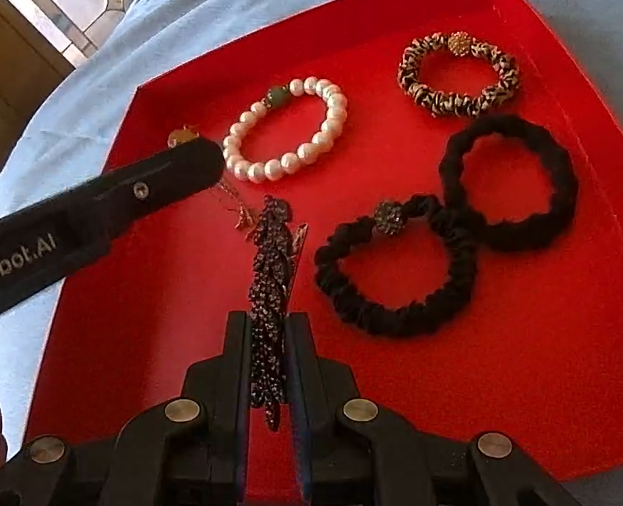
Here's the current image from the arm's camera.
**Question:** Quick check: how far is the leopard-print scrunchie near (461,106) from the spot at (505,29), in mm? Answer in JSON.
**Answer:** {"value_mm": 72}

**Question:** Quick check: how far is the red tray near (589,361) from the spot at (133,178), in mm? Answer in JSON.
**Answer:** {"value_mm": 153}

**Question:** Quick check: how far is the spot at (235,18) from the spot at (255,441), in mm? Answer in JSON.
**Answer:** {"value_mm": 320}

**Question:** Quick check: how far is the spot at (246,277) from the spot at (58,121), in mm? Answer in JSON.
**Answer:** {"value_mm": 329}

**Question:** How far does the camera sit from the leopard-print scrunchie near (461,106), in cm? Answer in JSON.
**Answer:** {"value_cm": 17.2}

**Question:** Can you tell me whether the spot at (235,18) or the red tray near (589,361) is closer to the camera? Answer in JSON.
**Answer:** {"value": "red tray near (589,361)"}

